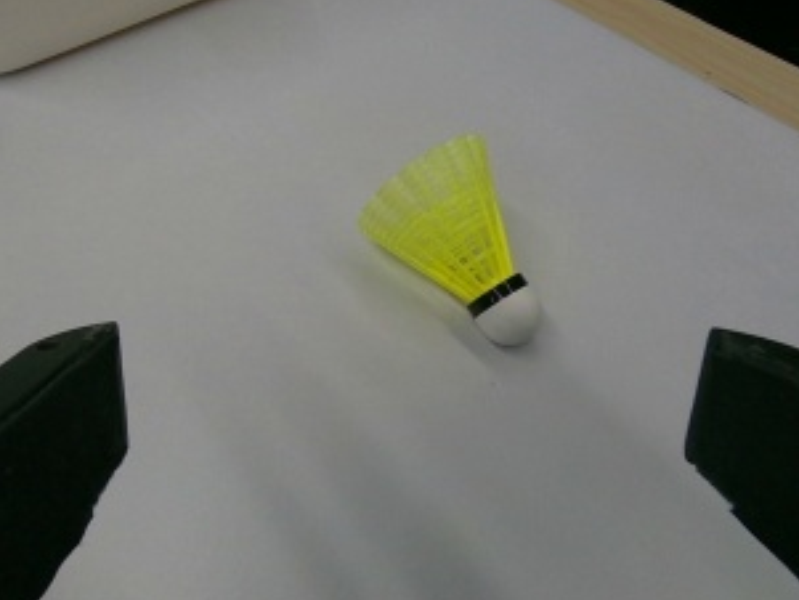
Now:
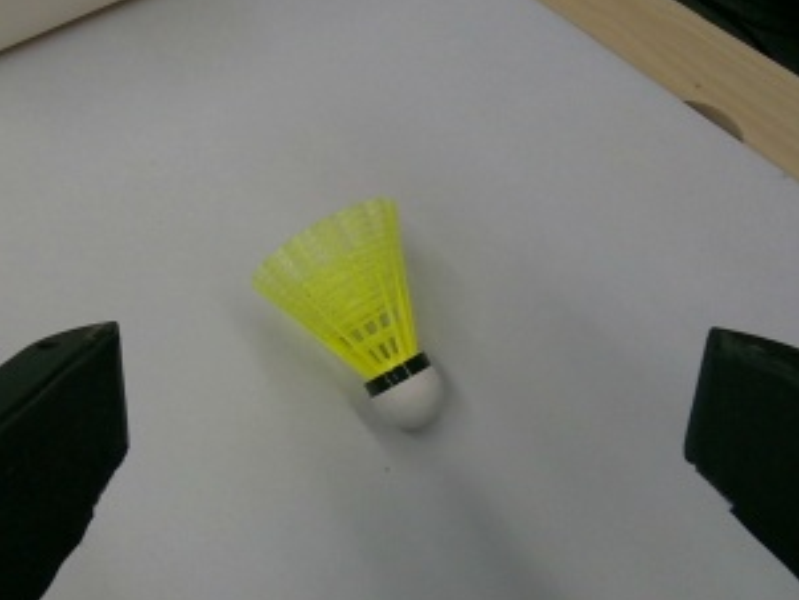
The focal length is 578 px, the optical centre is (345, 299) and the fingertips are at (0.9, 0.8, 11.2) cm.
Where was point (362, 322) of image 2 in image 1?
[468, 243]
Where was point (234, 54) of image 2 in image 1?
[298, 46]
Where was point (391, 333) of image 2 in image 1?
[493, 254]
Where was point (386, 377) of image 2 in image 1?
[489, 295]
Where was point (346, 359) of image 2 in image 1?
[449, 284]
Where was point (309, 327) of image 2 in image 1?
[415, 256]
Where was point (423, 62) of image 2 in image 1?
[469, 50]
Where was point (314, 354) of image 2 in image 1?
[412, 291]
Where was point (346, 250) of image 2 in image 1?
[454, 176]
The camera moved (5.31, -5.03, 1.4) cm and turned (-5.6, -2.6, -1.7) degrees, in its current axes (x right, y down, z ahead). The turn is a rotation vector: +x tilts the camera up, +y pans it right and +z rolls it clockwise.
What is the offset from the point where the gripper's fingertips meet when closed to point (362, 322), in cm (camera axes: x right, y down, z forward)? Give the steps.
Match in image 1: (468, 243)
Lens distortion: small
Without the rotation = (468, 243) rotated by (5.6, 2.6, 1.7) degrees = (500, 188)
Disparity in x = 500 - 362 = 138 px
Pixels from centre = 500 - 345 = 155 px
Depth = (focal length * move right - pixels from centre * move ahead) / disparity = (578 * 5.31 - 155 * 1.4) / 138 = (3069.18 - 217) / 138 = 2852.18 / 138 = 20.7 cm
Right of the camera = (x - centre x) * depth / focal length = (362 - 345) * 20.7 / 578 = 0.6 cm
Down from the camera = (y - centre y) * depth / focal length = (322 - 299) * 20.7 / 578 = 0.8 cm
Offset = (right, down, depth) - fingertips = (0.6, 0.8, 20.7) - (0.9, 0.8, 11.2) = (-0.3, 0.0, 9.5) cm
Between the fingers? no
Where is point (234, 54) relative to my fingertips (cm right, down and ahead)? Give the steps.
Match in image 1: (298, 46)
Lens distortion: small
Without the rotation = (298, 46) rotated by (5.6, 2.6, 1.7) degrees = (331, -25)
Disparity in x = 331 - 234 = 97 px
Pixels from centre = 331 - 345 = -14 px
Depth = (focal length * move right - pixels from centre * move ahead) / disparity = (578 * 5.31 - (-14) * 1.4) / 97 = (3069.18 - (-19.6)) / 97 = 3088.78 / 97 = 31.8 cm
Right of the camera = (x - centre x) * depth / focal length = (234 - 345) * 31.8 / 578 = -6.1 cm
Down from the camera = (y - centre y) * depth / focal length = (54 - 299) * 31.8 / 578 = -13.5 cm
Offset = (right, down, depth) - fingertips = (-6.1, -13.5, 31.8) - (0.9, 0.8, 11.2) = (-7.0, -14.3, 20.6) cm
Between the fingers? no
